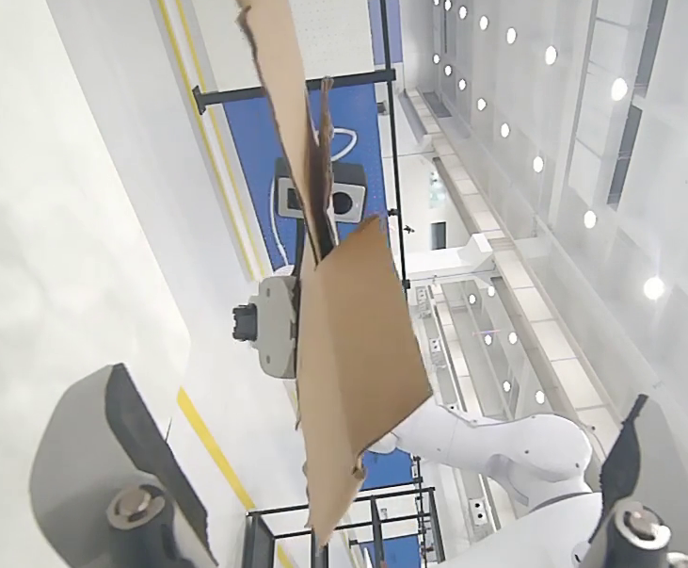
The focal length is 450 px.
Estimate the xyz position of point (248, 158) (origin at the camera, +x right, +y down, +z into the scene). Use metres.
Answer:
(-0.614, -0.797, 3.211)

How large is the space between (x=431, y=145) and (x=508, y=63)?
4.864ft

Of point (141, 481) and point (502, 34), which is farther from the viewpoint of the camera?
point (502, 34)

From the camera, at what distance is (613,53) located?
474.9cm

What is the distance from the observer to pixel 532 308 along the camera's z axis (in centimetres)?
609.9

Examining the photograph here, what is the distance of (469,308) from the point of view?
6.621 meters

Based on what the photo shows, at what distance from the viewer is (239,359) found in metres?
2.863

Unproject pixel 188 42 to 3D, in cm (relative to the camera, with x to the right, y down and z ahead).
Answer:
(-86.5, -134.1, 289.1)

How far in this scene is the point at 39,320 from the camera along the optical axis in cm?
43.0

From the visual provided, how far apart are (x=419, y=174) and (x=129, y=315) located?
6751mm

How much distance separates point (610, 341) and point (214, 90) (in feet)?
15.473

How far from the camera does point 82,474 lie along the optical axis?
0.260ft

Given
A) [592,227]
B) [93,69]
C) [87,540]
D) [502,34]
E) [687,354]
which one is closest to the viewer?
[87,540]

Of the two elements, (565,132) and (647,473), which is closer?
(647,473)

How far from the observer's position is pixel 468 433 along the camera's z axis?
623 mm

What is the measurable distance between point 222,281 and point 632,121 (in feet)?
14.722

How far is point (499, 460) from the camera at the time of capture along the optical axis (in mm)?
603
